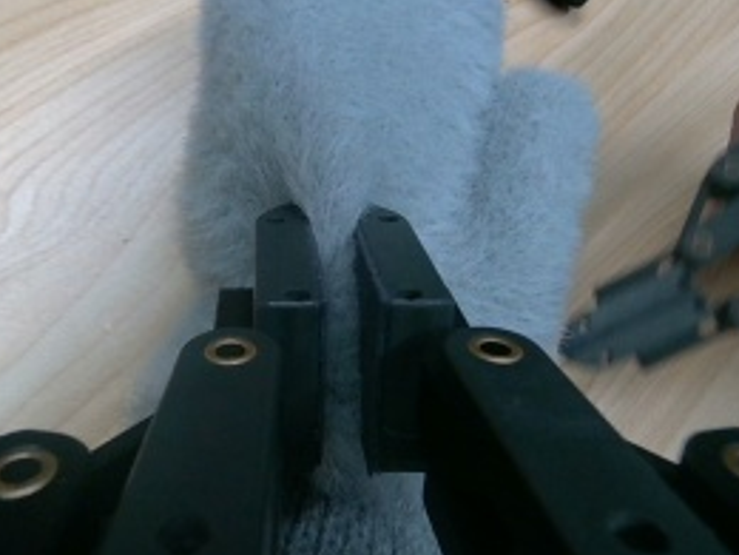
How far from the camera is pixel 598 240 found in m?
0.26

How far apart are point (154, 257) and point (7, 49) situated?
0.300 ft

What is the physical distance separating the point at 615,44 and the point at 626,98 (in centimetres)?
3.1

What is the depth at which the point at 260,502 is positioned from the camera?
53 mm

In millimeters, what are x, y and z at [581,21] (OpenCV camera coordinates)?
(98, -121, 303)

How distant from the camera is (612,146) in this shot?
0.28m

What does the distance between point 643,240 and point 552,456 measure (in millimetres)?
226

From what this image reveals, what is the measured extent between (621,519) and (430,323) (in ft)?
0.12

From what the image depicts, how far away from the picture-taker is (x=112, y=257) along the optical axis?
183mm

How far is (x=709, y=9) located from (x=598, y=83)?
104 mm

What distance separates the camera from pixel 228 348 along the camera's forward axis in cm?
7.8

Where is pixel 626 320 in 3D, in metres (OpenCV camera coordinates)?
(0.069, 0.012, 0.179)

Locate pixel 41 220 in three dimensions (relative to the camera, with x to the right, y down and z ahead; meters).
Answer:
(-0.102, -0.018, 0.179)

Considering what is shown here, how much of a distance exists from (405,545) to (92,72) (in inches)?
7.25

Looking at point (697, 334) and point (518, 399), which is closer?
point (518, 399)

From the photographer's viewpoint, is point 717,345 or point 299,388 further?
point 717,345

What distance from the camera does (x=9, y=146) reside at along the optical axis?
18.4cm

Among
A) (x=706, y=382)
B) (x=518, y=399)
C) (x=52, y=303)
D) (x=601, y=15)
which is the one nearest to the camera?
(x=518, y=399)

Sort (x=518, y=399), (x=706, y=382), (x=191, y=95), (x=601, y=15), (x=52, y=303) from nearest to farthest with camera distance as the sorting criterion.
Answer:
(x=518, y=399)
(x=52, y=303)
(x=191, y=95)
(x=706, y=382)
(x=601, y=15)

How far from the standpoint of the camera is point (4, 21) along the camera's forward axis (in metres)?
0.20

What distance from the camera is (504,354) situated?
81mm

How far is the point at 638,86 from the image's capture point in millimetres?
300

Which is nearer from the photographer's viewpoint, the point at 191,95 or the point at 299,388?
the point at 299,388
